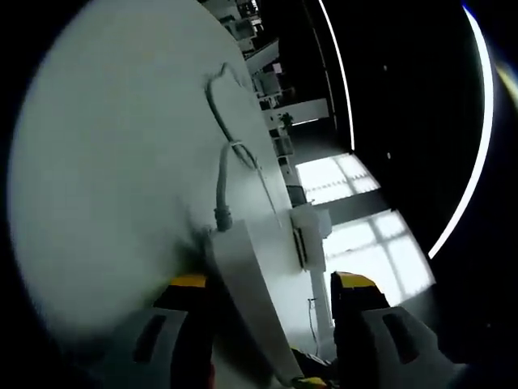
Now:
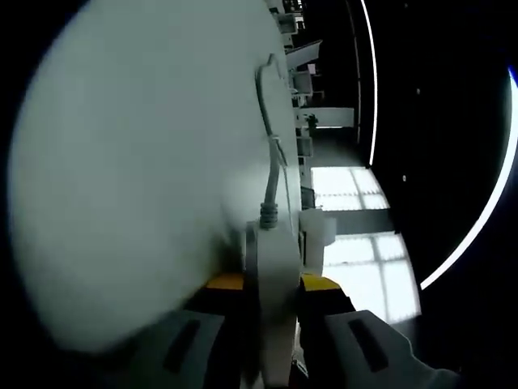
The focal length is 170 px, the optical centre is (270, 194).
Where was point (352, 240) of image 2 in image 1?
[350, 227]
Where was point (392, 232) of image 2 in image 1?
[389, 211]
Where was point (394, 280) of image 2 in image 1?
[401, 257]
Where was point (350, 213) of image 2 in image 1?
[343, 201]
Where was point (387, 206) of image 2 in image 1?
[377, 186]
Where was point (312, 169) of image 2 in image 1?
[297, 166]
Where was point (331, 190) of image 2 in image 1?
[319, 182]
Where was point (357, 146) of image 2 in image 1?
[336, 134]
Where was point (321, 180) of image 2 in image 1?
[307, 175]
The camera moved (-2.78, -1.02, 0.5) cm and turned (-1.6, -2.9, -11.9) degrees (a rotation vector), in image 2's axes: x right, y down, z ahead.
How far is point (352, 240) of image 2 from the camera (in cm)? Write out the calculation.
In image 1: (350, 227)
Lens distortion: too large to triangulate
Depth by eye: about 274.1 cm
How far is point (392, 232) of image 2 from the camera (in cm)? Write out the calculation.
In image 1: (389, 211)
Lens distortion: too large to triangulate
Depth by eye: about 257.1 cm
